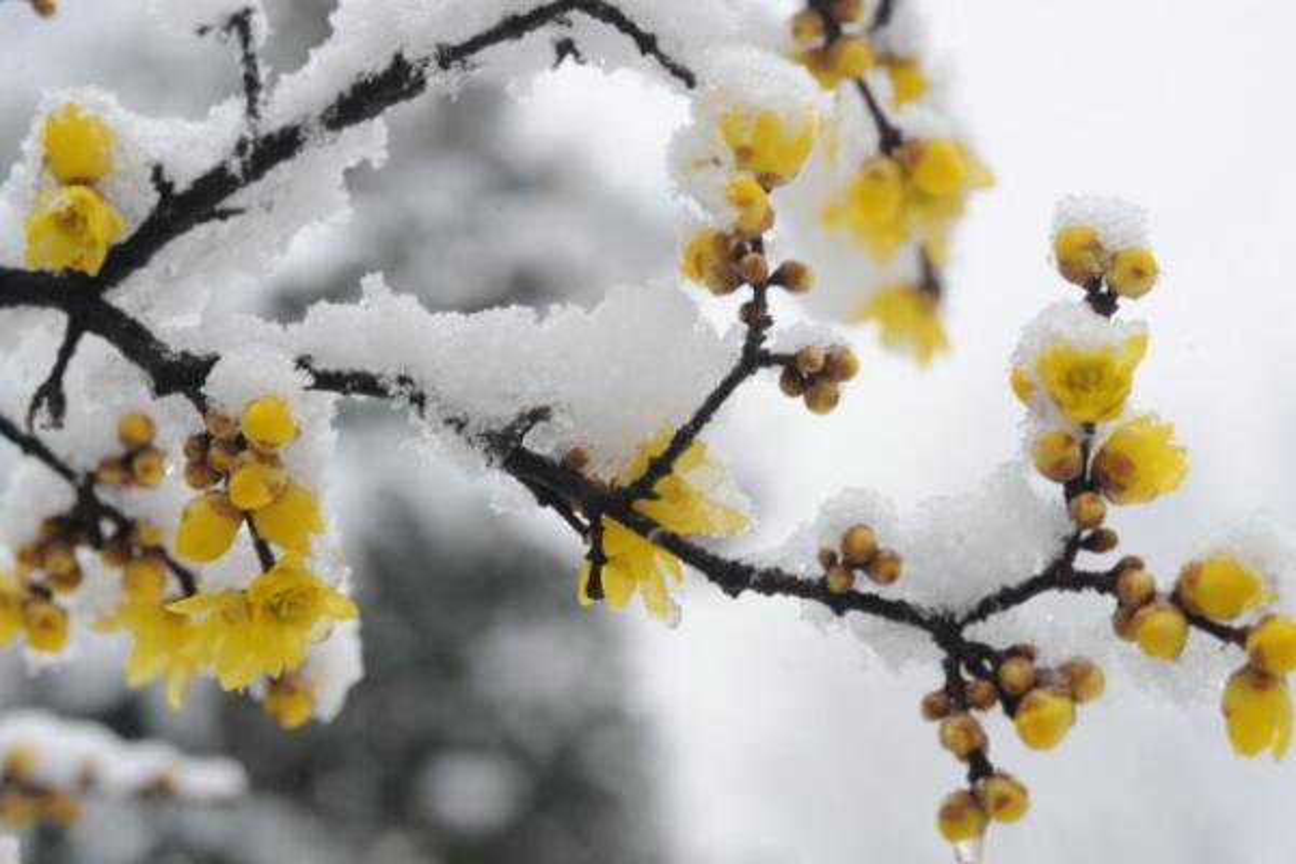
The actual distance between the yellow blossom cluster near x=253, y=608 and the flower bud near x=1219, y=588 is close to 6.4 in.
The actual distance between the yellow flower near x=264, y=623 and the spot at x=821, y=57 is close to 6.5 in.
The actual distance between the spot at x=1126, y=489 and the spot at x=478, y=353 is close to 4.4 in.
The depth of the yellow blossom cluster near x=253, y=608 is 15.0 in.
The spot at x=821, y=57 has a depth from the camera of 17.8 in.
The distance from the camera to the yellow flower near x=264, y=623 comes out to 15.1 in.
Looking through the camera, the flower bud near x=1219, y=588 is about 13.9 in away.
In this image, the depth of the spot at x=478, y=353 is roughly 15.0 in.
